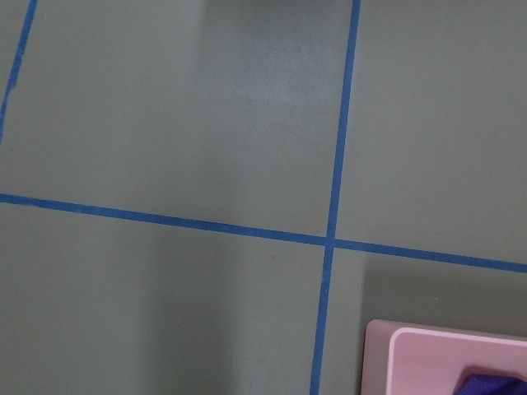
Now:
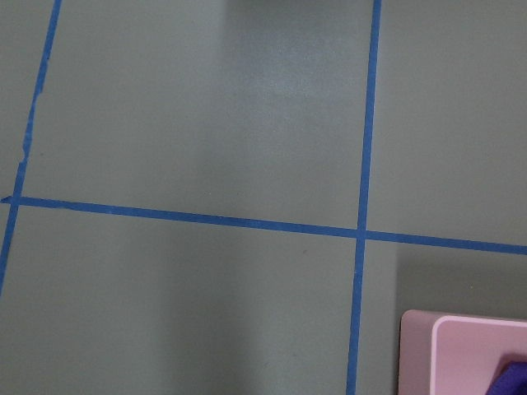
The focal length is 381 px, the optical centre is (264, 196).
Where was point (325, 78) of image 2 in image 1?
[301, 85]
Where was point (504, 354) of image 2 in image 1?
[465, 366]
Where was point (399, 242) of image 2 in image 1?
[367, 251]
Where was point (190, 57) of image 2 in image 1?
[167, 58]
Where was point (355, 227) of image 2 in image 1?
[324, 235]
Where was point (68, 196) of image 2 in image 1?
[37, 193]
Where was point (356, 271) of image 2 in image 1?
[323, 279]
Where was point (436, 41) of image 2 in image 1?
[412, 53]
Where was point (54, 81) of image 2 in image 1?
[28, 77]
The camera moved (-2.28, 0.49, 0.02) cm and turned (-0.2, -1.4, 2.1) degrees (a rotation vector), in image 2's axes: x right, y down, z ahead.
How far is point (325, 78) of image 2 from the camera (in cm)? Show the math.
Match in image 1: (301, 85)
Lens distortion: small
Without the rotation = (301, 85) rotated by (0.2, 1.4, -2.1) degrees = (306, 82)
Shift in x = 306 − 325 = -19 px
Pixels from centre = 306 − 264 = 42 px
Depth = (focal length × move right − pixels from centre × move ahead) ÷ shift = (381 × (-2.28) − 42 × 0.02) ÷ (-19) = (-868.68 − 0.84) ÷ (-19) = -869.52 ÷ (-19) = 45.8 cm
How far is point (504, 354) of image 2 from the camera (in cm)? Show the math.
Match in image 1: (465, 366)
Lens distortion: small
Without the rotation = (465, 366) rotated by (0.2, 1.4, -2.1) degrees = (483, 359)
Shift in x = 483 − 504 = -21 px
Pixels from centre = 483 − 264 = 219 px
Depth = (focal length × move right − pixels from centre × move ahead) ÷ shift = (381 × (-2.28) − 219 × 0.02) ÷ (-21) = (-868.68 − 4.38) ÷ (-21) = -873.06 ÷ (-21) = 41.6 cm
